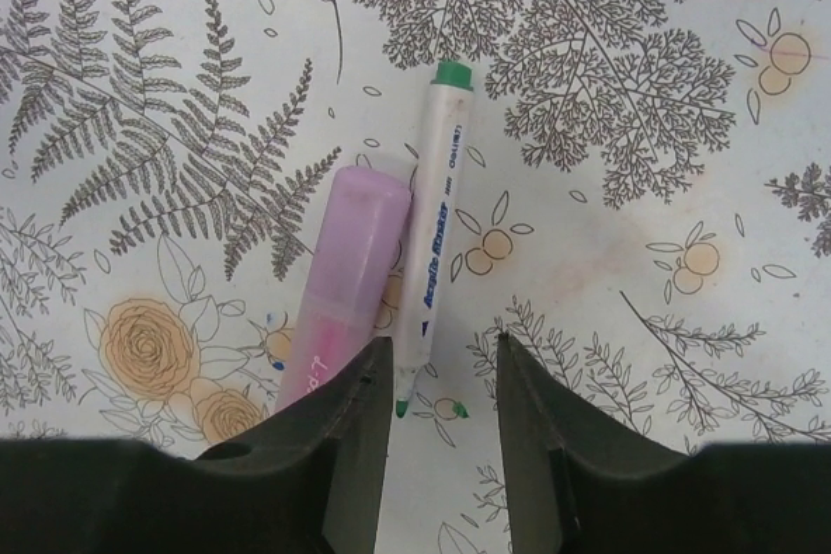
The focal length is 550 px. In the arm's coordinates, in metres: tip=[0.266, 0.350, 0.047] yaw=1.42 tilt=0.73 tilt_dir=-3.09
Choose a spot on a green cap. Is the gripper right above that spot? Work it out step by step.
Green cap: at (454, 75)
Spot straight below the gripper: (462, 322)
Offset right in the picture ≈ -0.002 m
Offset up in the picture ≈ 0.076 m
Picture right, in the arm's axes = (cos(yaw), sin(yaw)) = (cos(1.42), sin(1.42)) = (0.150, 0.989)
Picture up, in the arm's axes = (-sin(yaw), cos(yaw)) = (-0.989, 0.150)
Move = offset right * picture right + offset up * picture up = -0.002 * (0.150, 0.989) + 0.076 * (-0.989, 0.150) = (-0.075, 0.009) m
Goal = tip + move = (0.266, 0.350) + (-0.075, 0.009) = (0.191, 0.359) m
Distance to move = sqrt((-0.075)^2 + 0.009^2) = 0.076 m
Lined up (within 0.02 m)? 0.076 >= 0.02, so no
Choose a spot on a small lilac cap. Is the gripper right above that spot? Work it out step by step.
Small lilac cap: at (367, 209)
Spot straight below the gripper: (462, 322)
Offset right in the picture ≈ -0.026 m
Offset up in the picture ≈ 0.037 m
Picture right, in the arm's axes = (cos(yaw), sin(yaw)) = (cos(1.42), sin(1.42)) = (0.150, 0.989)
Picture up, in the arm's axes = (-sin(yaw), cos(yaw)) = (-0.989, 0.150)
Move = offset right * picture right + offset up * picture up = -0.026 * (0.150, 0.989) + 0.037 * (-0.989, 0.150) = (-0.040, -0.020) m
Goal = tip + move = (0.266, 0.350) + (-0.040, -0.020) = (0.226, 0.330) m
Distance to move = sqrt((-0.040)^2 + (-0.020)^2) = 0.045 m
Lined up (within 0.02 m)? 0.045 >= 0.02, so no
